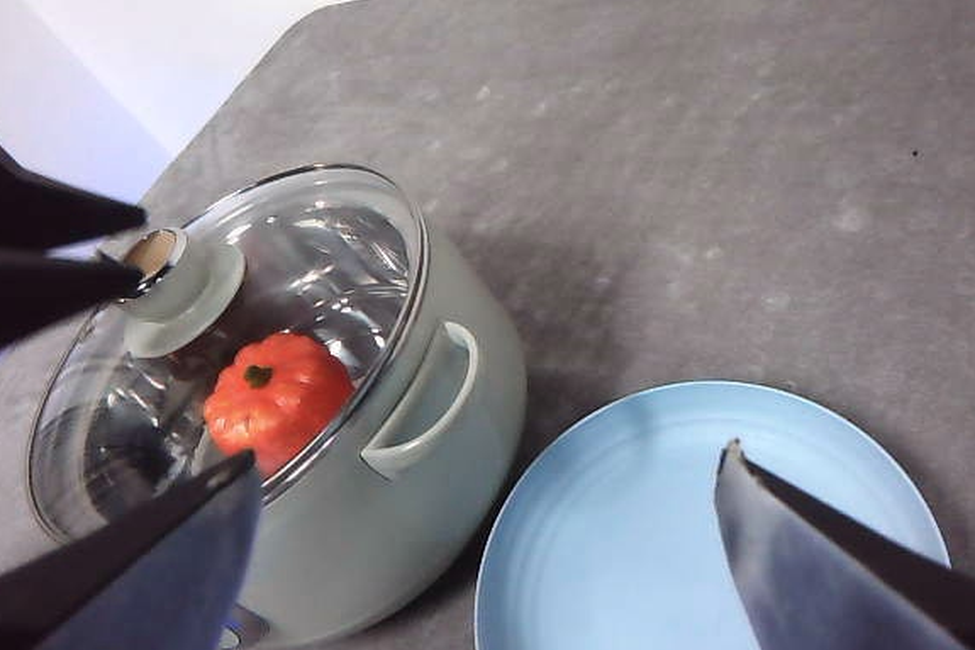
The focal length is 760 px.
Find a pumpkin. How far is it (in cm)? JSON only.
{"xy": [282, 387], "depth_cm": 39.8}
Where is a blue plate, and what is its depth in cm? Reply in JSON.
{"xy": [606, 594], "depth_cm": 36.2}
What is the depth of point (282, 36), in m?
1.027
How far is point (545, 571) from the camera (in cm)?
38.1
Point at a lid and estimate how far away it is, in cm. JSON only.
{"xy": [312, 252], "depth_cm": 47.3}
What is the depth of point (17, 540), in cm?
60.3
